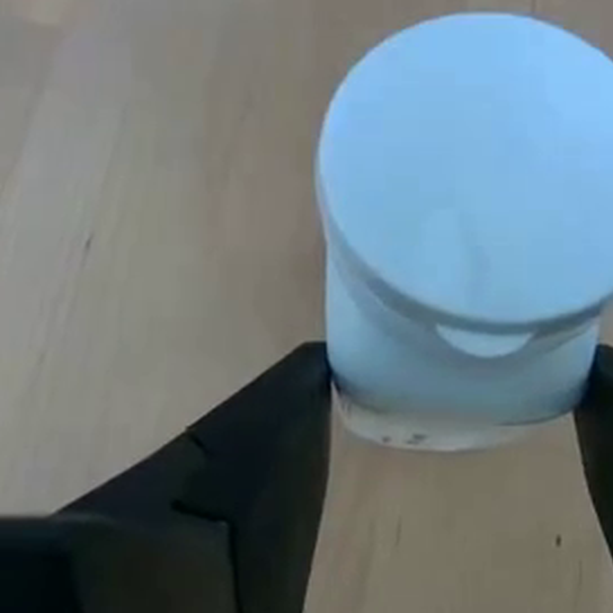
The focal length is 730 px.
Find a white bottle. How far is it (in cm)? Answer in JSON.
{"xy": [496, 179], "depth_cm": 7.8}
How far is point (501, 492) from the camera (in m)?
0.15
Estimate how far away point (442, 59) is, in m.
0.08
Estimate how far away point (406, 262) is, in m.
0.07
